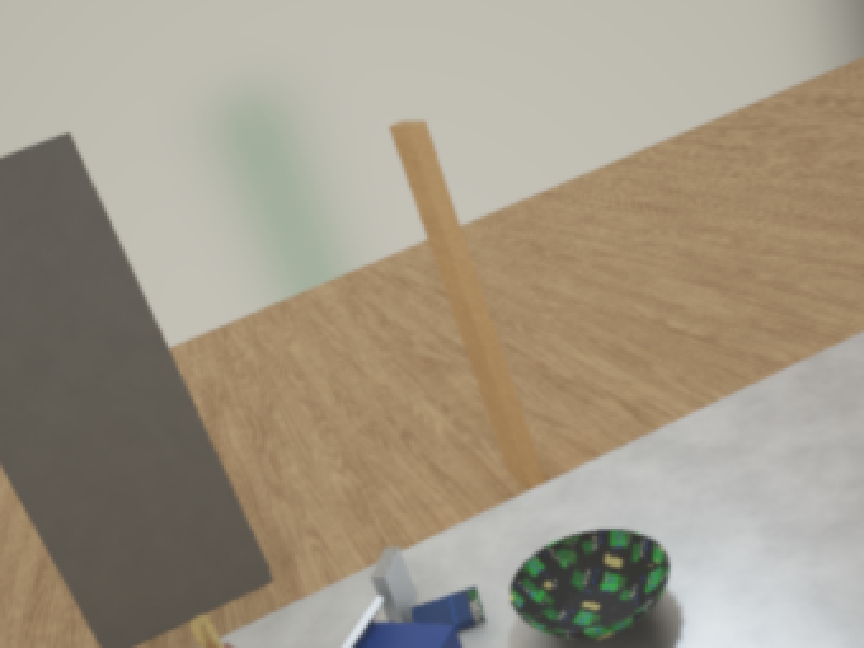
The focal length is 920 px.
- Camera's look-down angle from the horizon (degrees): 18
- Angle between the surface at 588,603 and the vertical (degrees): 89
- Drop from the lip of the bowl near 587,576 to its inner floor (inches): 1.5
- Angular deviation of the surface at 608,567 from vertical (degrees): 49
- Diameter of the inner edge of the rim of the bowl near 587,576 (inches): 5.8
